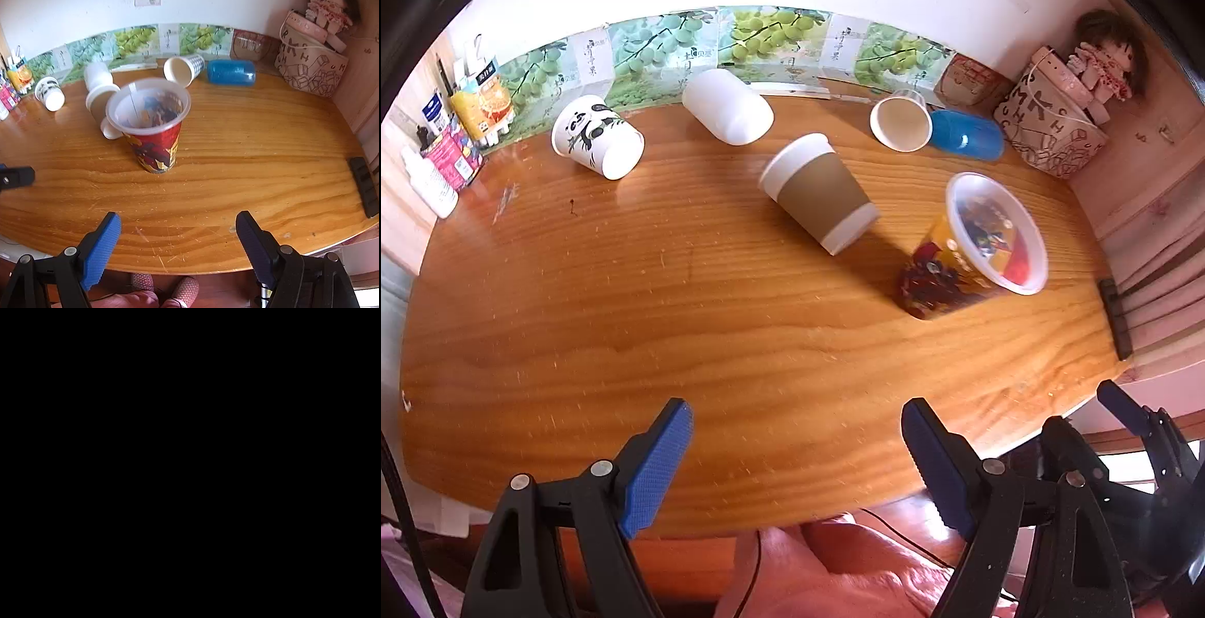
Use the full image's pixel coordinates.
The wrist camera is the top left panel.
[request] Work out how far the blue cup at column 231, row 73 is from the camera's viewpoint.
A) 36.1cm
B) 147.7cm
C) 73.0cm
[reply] A) 36.1cm
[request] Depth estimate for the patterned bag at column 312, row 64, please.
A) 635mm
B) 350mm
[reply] B) 350mm
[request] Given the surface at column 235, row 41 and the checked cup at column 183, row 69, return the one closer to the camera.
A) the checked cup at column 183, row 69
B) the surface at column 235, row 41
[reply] A) the checked cup at column 183, row 69
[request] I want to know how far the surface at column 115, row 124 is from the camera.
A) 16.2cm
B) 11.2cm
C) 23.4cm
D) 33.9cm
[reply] A) 16.2cm
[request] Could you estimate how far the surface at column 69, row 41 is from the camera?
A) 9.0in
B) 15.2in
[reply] B) 15.2in
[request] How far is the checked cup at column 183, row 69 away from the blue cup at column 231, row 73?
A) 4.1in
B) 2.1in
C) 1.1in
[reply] A) 4.1in
